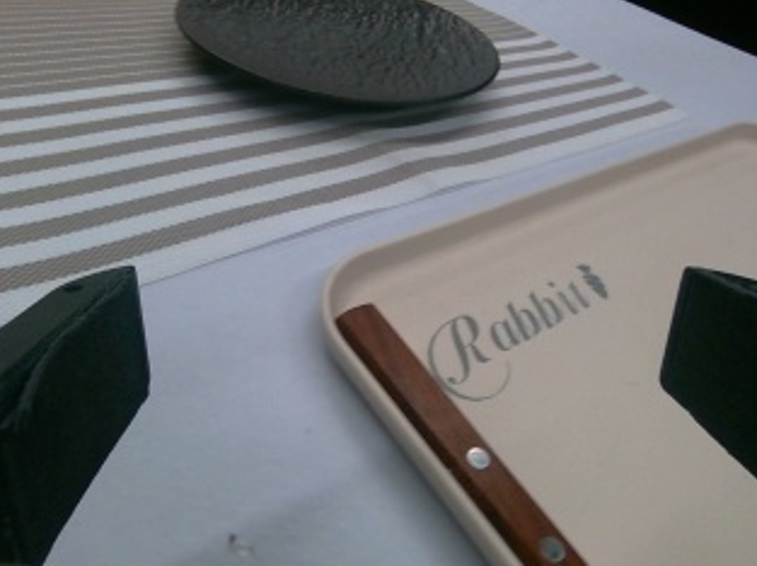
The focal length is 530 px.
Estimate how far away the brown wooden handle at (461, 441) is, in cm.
15.7
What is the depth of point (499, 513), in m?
0.133
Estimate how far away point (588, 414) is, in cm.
17.6
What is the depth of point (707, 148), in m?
0.339
